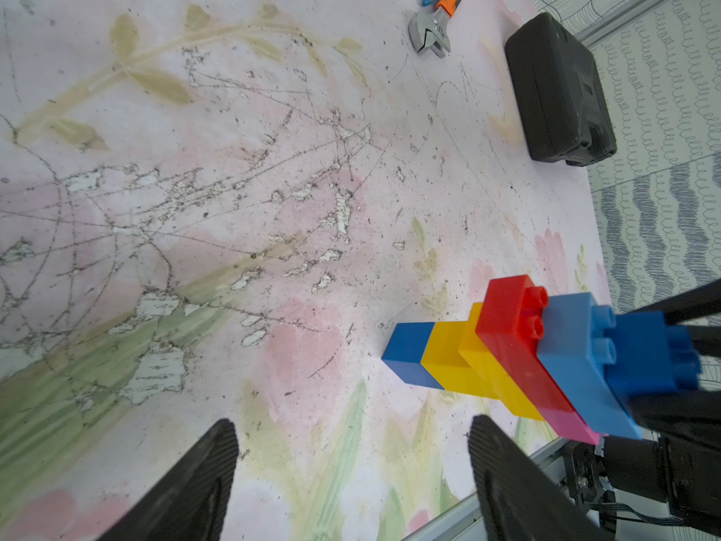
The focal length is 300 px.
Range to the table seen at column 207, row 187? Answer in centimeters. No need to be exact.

17 cm

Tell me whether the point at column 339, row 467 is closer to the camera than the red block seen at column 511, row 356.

no

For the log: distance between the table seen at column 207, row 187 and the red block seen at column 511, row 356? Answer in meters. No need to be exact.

0.18 m

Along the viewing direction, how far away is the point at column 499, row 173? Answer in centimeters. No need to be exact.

40 cm

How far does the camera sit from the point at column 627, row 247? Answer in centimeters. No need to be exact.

66 cm

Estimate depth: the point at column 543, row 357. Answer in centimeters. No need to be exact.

13 cm

